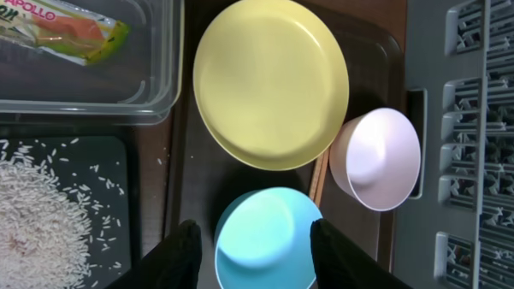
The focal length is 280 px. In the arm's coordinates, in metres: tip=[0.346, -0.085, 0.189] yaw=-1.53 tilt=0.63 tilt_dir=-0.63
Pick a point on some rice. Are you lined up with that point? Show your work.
Rice: pixel (33, 255)
Going straight down, the gripper lands at: (171, 173)
Gap right in the image ~ -0.110 m
Gap up in the image ~ -0.065 m
Image right, in the arm's axes = (cos(yaw), sin(yaw)) = (cos(-1.53), sin(-1.53)) = (0.041, -0.999)
Image up, in the arm's axes = (-sin(yaw), cos(yaw)) = (0.999, 0.041)
Move = gap right * image right + gap up * image up = -0.110 * (0.041, -0.999) + (-0.065) * (0.999, 0.041) = (-0.069, 0.107) m
New position = tip + move = (0.346, -0.085) + (-0.069, 0.107) = (0.277, 0.022) m
Length of the move = sqrt((-0.069)**2 + 0.107**2) = 0.127 m
Lined up (within 0.02 m)? 0.127 >= 0.02, so no
